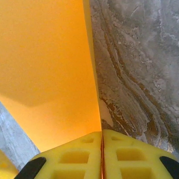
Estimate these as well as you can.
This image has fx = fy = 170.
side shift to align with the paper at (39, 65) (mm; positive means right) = -34
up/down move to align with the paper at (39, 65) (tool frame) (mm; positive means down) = -37
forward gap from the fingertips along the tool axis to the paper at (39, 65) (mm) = 15
